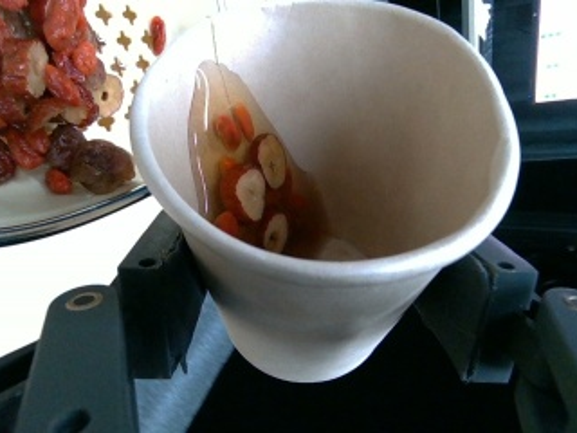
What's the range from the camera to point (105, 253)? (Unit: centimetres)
roughly 26.3cm
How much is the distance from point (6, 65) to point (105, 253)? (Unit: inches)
roughly 7.2in
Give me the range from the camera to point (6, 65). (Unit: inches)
roughly 3.9in
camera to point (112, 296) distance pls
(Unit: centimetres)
roughly 6.8cm
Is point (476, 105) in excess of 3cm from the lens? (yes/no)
yes
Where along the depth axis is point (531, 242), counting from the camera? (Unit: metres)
roughly 1.106m
